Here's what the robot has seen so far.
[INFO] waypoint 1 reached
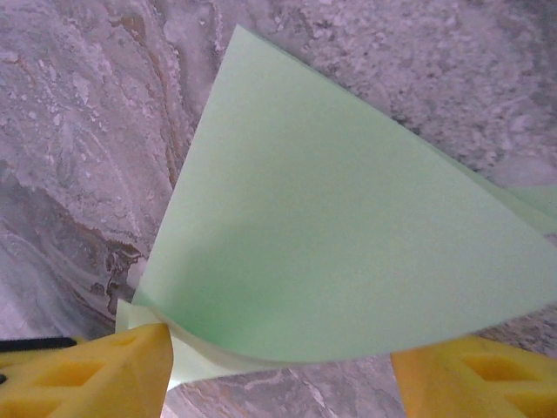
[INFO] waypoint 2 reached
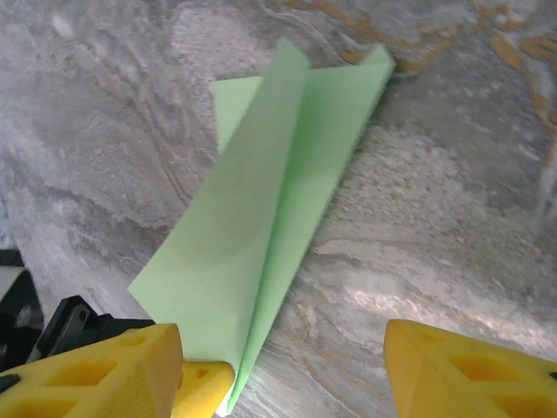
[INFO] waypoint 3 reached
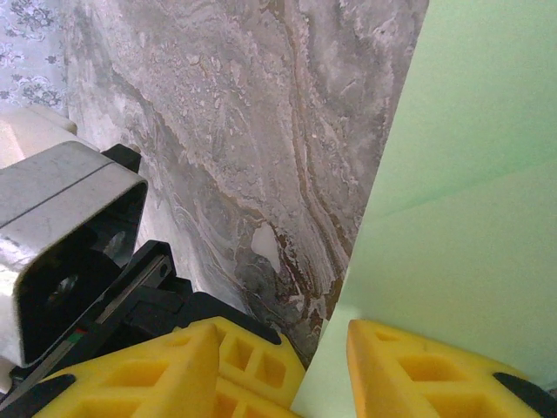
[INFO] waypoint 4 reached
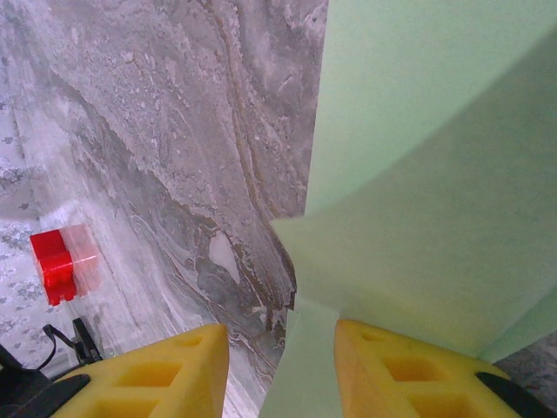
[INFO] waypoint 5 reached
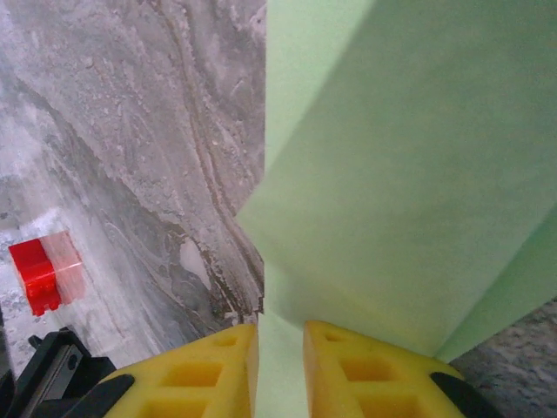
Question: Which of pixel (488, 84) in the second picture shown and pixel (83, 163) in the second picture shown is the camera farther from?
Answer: pixel (83, 163) in the second picture shown

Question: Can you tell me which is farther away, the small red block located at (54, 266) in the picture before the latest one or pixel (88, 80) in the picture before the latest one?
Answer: the small red block located at (54, 266) in the picture before the latest one

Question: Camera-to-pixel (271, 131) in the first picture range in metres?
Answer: around 0.09 m

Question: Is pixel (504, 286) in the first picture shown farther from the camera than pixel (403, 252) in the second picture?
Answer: no

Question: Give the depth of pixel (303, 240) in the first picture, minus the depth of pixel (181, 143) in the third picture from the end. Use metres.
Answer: -0.11 m

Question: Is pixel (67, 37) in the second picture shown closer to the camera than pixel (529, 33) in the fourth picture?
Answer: no

